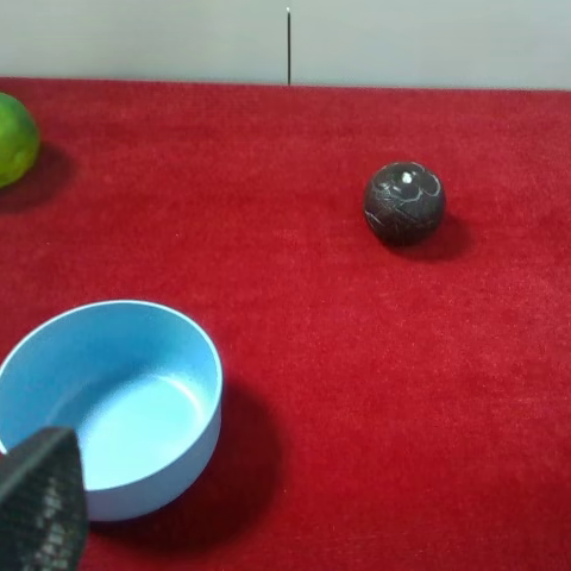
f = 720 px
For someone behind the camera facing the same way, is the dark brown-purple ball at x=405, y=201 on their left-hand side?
No
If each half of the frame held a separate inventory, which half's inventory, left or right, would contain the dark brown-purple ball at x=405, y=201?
Right
